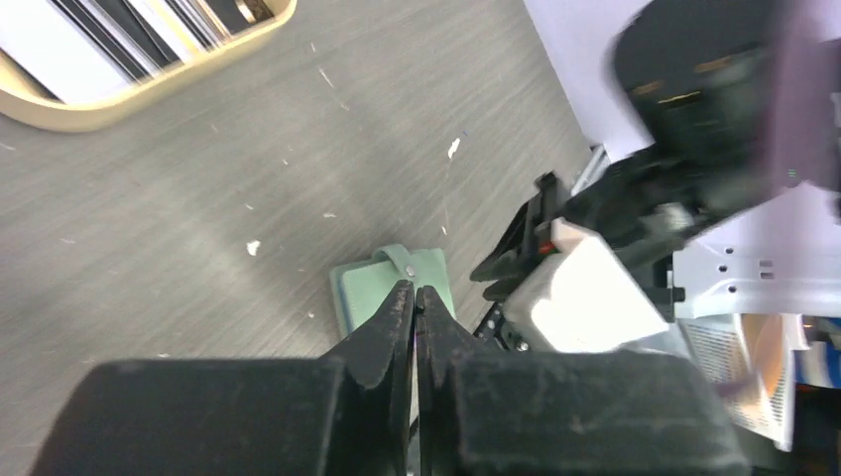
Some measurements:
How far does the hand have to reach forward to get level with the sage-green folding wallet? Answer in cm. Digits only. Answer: 10.0
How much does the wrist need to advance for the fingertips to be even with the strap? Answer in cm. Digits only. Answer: 13.1
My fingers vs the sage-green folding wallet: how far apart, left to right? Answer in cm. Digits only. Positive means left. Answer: +4.0
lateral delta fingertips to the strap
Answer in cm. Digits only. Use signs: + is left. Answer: +1.9
